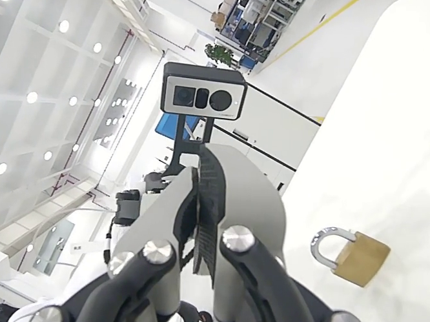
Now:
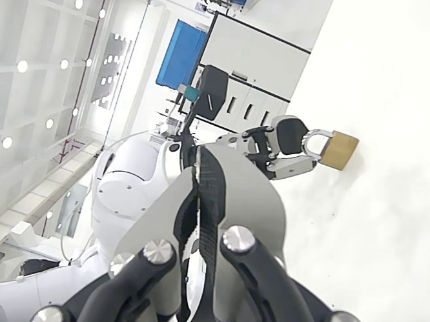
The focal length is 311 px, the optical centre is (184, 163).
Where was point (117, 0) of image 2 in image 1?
[133, 50]
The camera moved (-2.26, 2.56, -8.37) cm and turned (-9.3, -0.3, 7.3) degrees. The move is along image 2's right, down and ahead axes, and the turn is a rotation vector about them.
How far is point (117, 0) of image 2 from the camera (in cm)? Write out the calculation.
In image 1: (133, 50)
Lens distortion: small
Without the rotation = (133, 50) rotated by (9.3, 0.3, -7.3) degrees = (113, -3)
Parallax in x = 113 − 117 = -4 px, too small to triangulate
Depth ≈ 610.2 cm
